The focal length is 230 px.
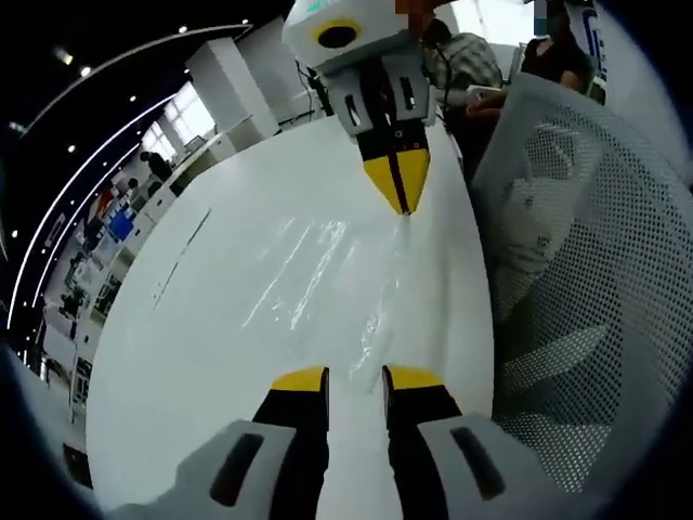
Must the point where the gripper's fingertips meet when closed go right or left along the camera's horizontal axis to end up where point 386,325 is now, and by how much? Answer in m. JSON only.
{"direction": "right", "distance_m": 0.031}

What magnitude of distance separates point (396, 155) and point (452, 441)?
0.162 meters

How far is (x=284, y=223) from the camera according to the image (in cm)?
34.3

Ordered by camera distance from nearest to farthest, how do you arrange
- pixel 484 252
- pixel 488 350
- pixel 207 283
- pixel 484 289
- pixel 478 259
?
pixel 488 350 → pixel 484 289 → pixel 478 259 → pixel 484 252 → pixel 207 283

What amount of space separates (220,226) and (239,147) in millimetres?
3805

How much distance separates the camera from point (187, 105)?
11.154 feet

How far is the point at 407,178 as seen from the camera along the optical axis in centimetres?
15.2

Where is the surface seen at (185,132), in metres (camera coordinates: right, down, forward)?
(-4.074, -3.131, 3.790)

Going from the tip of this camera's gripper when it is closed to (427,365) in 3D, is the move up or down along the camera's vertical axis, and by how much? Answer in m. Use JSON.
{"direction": "down", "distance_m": 0.032}

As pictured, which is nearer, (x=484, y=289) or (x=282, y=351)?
(x=484, y=289)

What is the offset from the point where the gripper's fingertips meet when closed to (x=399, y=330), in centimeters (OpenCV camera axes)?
(4.2, 0.9, 6.3)

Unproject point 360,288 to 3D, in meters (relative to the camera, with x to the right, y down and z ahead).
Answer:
(0.007, 0.027, 0.227)

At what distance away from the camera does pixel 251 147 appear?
32.04 inches

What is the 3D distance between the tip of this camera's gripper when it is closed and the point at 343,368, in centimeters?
7.1

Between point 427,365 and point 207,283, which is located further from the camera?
point 207,283

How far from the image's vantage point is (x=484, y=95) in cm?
71.5

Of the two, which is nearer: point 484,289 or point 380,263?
point 484,289

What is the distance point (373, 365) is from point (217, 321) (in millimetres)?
220

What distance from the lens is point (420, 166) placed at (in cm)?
14.4

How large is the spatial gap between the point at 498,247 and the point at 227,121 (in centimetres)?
524.9

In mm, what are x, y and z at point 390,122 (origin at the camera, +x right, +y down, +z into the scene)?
(29, -106, 152)

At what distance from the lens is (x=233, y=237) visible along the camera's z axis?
0.377m

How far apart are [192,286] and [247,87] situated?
4.737m

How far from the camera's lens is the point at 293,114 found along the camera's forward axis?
405.4 centimetres

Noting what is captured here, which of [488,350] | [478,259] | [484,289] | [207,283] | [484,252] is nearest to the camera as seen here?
[488,350]

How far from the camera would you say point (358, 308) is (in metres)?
0.214

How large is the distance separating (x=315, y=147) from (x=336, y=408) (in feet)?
1.767
